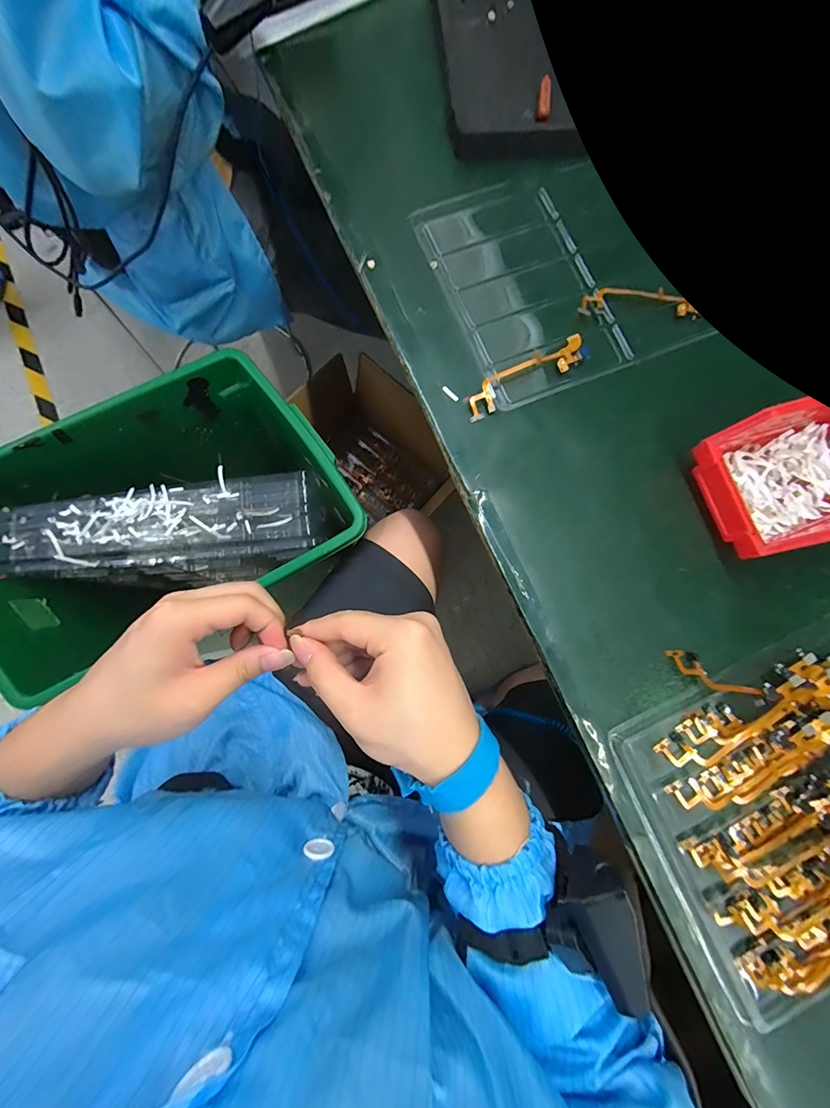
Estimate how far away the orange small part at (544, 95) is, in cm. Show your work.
Opposite edges: (546, 74), (542, 122)
Real size ≈ 5.2 cm
Apparent size = √((546 - 542)² + (122 - 74)²) = 48 px
Focal length ≈ 400 px
Distance from the camera = focal length · real size / apparent size = 400 · 5.2 / 48 = 43.3 cm
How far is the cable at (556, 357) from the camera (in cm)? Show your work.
Opposite edges: (468, 407), (582, 344)
Real size ≈ 11.9 cm
Apparent size = √((582 - 468)² + (407 - 344)²) = 130 px
Distance from the camera = focal length · real size / apparent size = 400 · 11.9 / 130 = 36.6 cm
